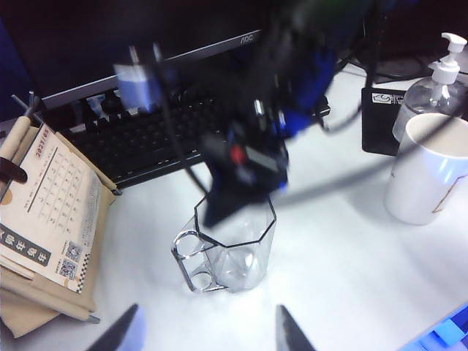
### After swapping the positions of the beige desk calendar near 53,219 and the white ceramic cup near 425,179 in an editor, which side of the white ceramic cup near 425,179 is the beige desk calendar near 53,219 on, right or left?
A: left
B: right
B

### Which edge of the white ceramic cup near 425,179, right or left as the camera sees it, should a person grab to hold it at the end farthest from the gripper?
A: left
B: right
B

